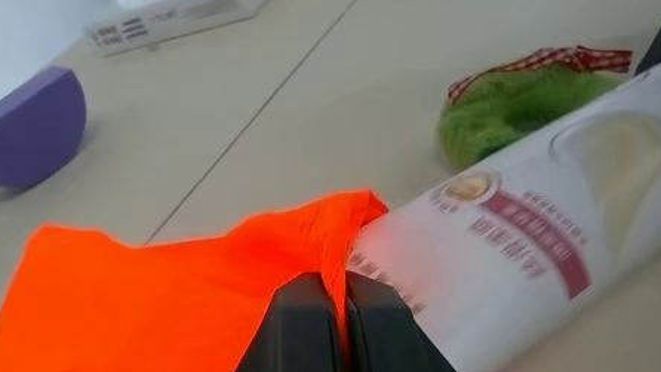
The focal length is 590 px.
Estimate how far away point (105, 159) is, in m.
0.39
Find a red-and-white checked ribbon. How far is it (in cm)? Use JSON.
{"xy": [575, 57], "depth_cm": 20.0}
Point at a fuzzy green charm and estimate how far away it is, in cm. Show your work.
Location: (506, 104)
Opposite edges: (440, 139), (572, 69)
Apparent size = √((572 − 440)² + (139 − 69)²) = 149 px
Physical size ≈ 5.0 cm
Distance from the camera = focal length × physical size / apparent size = 590 × 5.0 / 149 = 19.8 cm
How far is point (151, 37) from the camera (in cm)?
53.5
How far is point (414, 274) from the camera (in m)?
0.12
